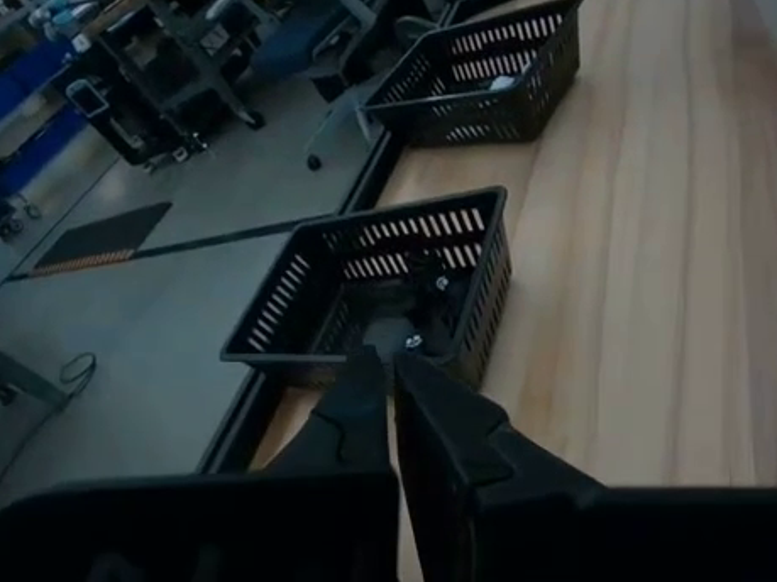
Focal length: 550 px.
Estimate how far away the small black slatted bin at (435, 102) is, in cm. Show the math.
Real span ≈ 16.5 cm
Opposite edges: (370, 113), (579, 61)
Span in pixels = √((579 − 370)² + (113 − 61)²) = 215 px
Distance = focal length × real span / span in pixels = 550 × 16.5 / 215 = 42.2 cm
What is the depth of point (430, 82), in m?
0.504
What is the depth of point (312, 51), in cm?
217.1
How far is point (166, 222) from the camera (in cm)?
319.1
